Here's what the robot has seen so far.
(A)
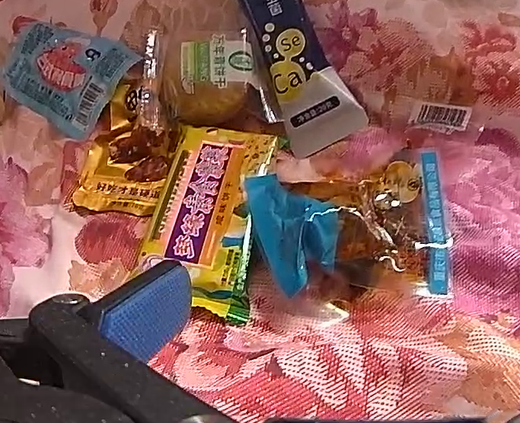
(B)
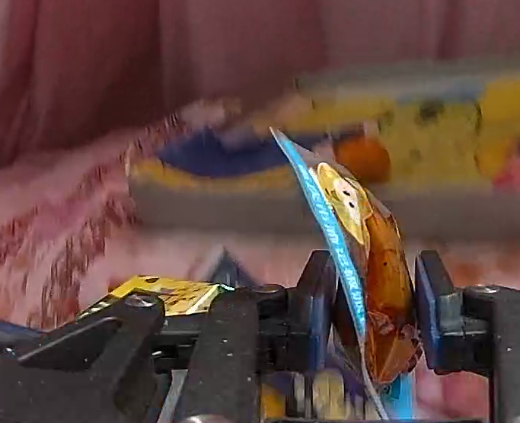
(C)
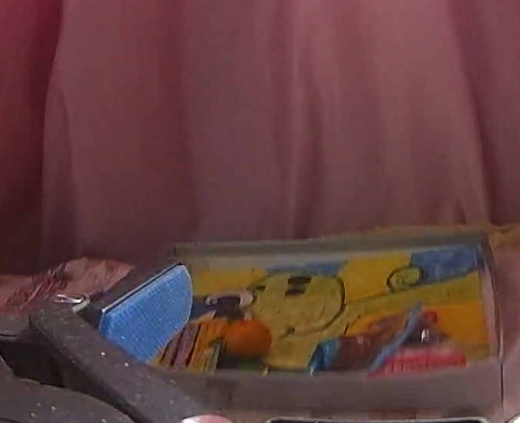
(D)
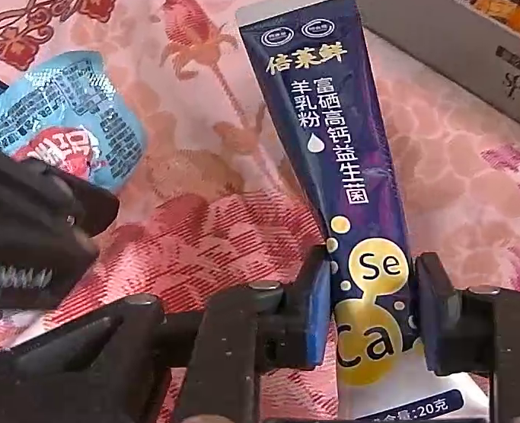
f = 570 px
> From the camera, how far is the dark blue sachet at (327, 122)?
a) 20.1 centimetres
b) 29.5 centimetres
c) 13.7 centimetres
c)
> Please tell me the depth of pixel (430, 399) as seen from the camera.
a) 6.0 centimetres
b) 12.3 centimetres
b)
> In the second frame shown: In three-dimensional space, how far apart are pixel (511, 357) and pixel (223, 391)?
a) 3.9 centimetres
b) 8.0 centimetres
a)
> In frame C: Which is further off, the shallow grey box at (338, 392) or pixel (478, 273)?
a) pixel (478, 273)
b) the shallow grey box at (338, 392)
a)
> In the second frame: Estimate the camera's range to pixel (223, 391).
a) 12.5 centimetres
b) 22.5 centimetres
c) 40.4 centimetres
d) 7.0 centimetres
d)
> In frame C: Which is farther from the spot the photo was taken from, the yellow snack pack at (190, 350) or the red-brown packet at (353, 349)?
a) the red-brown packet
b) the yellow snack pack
b)
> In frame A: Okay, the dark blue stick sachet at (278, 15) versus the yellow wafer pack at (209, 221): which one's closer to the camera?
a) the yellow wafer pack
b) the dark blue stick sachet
a)
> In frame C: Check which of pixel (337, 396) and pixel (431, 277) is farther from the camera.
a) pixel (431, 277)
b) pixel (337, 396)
a)
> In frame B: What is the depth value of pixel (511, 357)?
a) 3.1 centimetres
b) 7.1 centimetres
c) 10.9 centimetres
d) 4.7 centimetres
b)
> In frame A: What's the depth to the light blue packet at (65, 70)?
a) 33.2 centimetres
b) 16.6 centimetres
a)
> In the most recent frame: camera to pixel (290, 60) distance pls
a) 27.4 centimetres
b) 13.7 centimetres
b)
